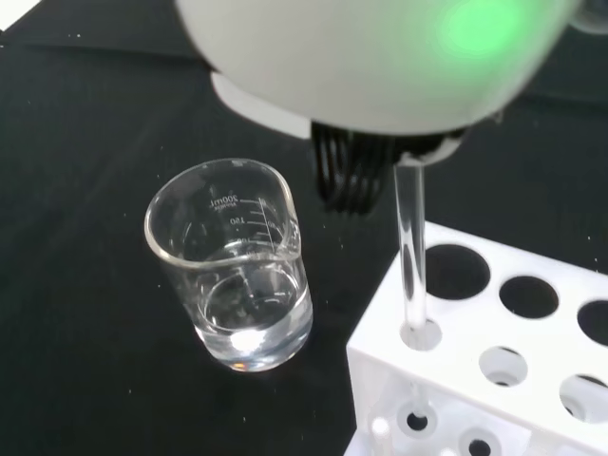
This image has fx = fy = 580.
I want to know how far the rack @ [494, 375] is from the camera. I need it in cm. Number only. 21.0
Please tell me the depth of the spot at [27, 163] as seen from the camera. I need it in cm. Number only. 45.7
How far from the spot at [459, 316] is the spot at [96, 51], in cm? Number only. 46.9
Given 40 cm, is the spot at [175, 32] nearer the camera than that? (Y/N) N
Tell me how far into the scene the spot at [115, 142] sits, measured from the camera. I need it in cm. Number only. 46.1
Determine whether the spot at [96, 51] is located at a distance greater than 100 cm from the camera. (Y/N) N
